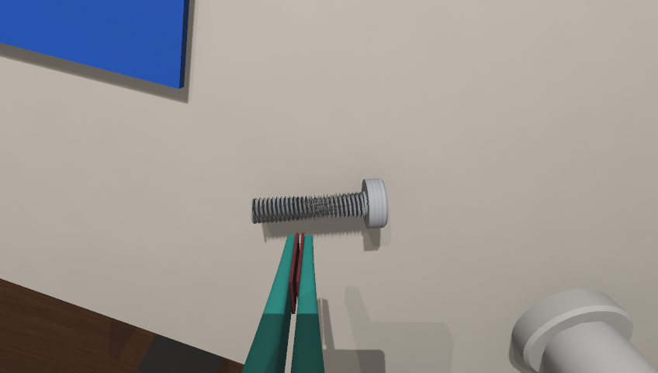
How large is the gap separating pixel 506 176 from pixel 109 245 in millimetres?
272

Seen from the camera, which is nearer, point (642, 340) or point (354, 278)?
point (354, 278)

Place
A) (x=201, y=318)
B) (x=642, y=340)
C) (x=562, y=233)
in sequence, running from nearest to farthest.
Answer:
1. (x=562, y=233)
2. (x=201, y=318)
3. (x=642, y=340)

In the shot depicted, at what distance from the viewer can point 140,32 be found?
0.476ft

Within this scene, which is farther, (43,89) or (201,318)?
(201,318)

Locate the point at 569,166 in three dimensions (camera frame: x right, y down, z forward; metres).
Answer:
(0.158, -0.013, 0.198)

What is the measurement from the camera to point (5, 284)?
4.533 ft

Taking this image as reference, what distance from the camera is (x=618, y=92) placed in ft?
0.58

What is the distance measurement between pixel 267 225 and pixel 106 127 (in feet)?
0.36

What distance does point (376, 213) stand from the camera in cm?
17.1

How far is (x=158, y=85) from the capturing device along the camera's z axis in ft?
0.53

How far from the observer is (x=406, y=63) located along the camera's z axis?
0.537ft

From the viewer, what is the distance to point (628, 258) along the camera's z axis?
0.24m

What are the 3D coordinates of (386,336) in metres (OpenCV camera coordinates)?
(0.051, 0.132, 0.266)

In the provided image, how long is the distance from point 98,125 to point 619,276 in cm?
39.0

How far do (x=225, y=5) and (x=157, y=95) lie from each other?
0.06m

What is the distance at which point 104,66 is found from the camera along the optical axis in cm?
15.1
